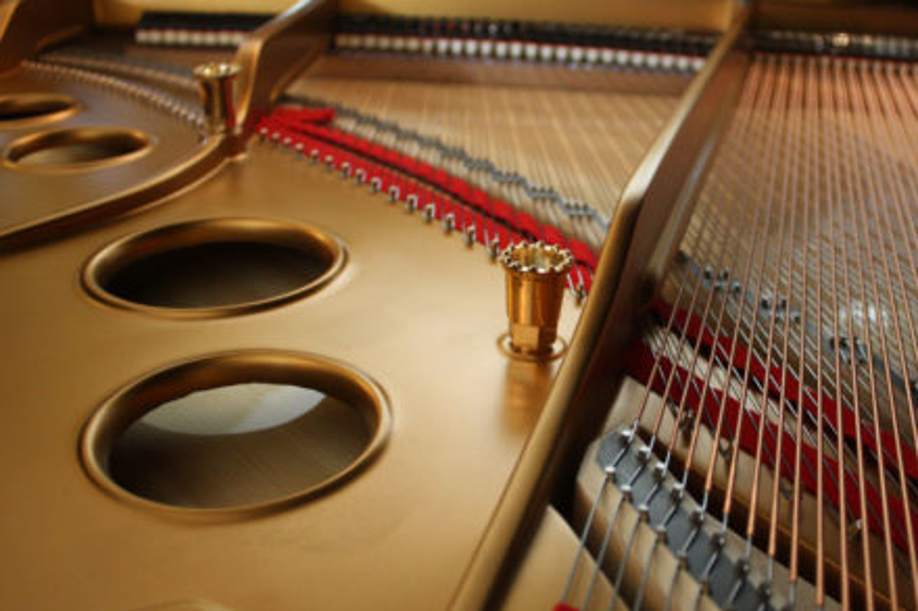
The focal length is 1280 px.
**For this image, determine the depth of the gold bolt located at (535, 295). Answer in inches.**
18.2 inches

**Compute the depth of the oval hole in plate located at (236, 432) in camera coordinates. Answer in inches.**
20.9 inches

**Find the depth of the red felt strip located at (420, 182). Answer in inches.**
24.6 inches

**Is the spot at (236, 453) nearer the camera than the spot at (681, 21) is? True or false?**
true

